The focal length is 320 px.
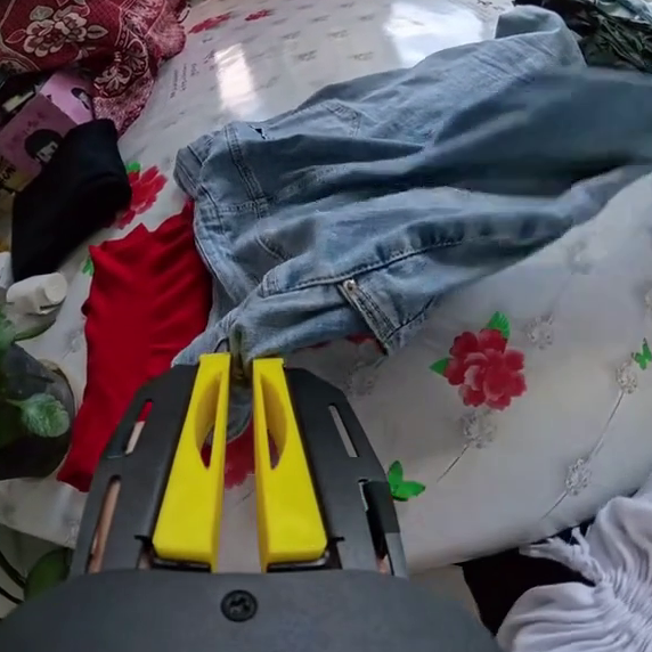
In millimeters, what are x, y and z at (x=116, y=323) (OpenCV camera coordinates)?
(-245, -8, 324)

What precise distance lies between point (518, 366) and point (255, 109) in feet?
1.62

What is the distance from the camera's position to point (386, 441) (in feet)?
0.86

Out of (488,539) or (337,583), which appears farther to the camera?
(488,539)

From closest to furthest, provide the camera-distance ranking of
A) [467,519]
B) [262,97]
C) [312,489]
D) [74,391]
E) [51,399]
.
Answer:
[312,489], [51,399], [467,519], [74,391], [262,97]

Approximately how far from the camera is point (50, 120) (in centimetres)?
38.4

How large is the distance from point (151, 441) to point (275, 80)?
606mm

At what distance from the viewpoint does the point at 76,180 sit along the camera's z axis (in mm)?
349

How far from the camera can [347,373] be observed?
286mm

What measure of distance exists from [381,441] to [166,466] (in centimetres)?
22.3

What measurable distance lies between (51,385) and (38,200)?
39.7 cm

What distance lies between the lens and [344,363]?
28.9 cm

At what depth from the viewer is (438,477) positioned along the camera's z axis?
246 mm

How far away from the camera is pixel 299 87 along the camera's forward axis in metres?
0.45

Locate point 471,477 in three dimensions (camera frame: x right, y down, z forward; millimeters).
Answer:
(128, 120, 242)

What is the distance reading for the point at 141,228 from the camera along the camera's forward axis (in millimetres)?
367

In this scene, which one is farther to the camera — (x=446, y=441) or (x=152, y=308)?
(x=152, y=308)

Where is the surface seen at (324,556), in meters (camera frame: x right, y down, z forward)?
(0.002, 0.050, 0.060)

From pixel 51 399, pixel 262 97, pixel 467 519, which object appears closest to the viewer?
pixel 51 399

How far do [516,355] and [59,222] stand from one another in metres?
0.61

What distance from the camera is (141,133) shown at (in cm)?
48.6

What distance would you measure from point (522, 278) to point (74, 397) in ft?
1.73

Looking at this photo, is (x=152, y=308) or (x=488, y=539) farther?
(x=152, y=308)
